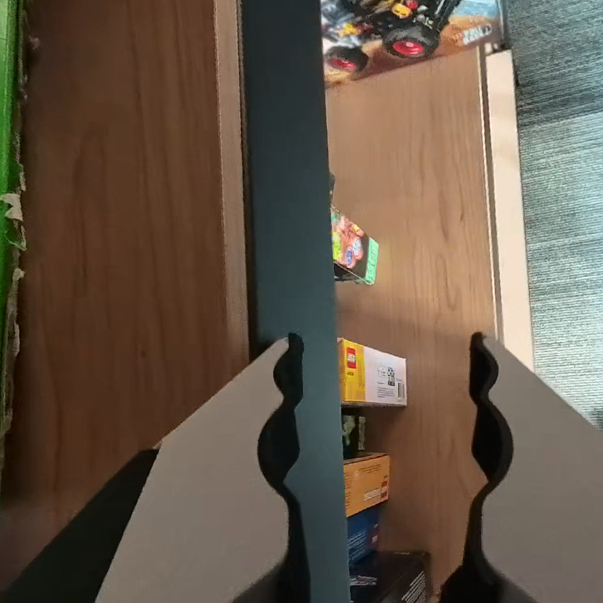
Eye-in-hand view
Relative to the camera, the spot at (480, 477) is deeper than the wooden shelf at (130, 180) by 0.397 metres.
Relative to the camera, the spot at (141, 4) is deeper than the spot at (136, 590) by 0.109 metres.
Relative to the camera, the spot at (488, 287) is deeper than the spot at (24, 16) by 0.427 metres.
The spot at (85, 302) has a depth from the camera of 0.164 metres.
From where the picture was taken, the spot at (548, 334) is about 1.156 metres away.
